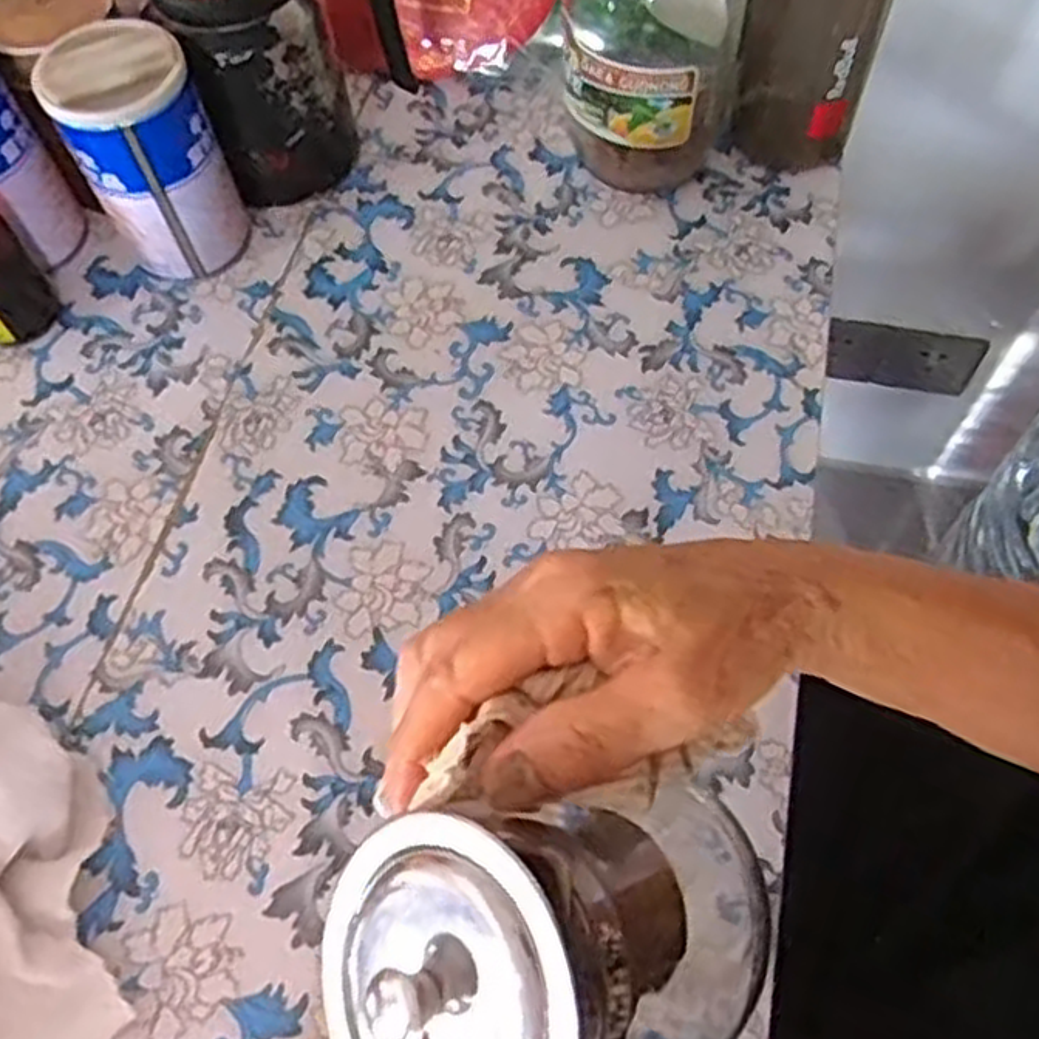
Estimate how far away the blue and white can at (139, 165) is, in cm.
50.5
